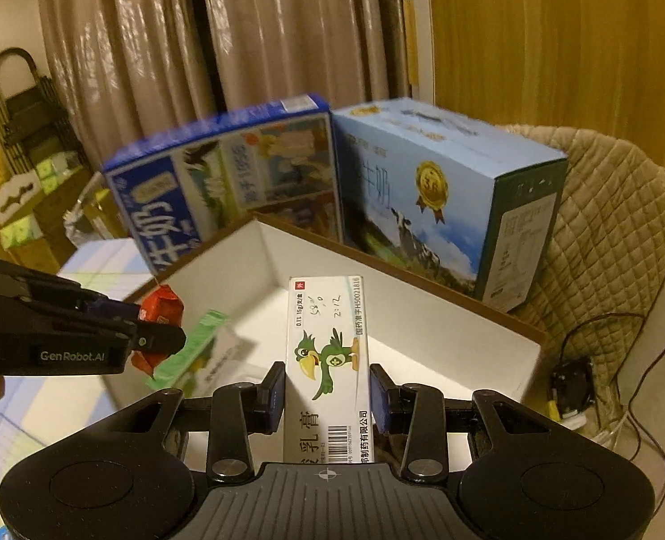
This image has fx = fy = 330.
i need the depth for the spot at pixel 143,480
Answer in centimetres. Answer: Maybe 4.5 centimetres.
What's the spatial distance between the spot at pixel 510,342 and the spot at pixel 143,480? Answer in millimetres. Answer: Around 256 millimetres.
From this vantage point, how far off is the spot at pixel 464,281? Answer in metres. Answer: Looks like 0.300 metres.
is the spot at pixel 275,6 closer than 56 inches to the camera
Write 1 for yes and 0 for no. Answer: 1
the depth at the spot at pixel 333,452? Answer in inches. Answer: Depth: 4.5 inches.
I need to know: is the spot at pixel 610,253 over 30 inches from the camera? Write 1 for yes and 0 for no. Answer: 0
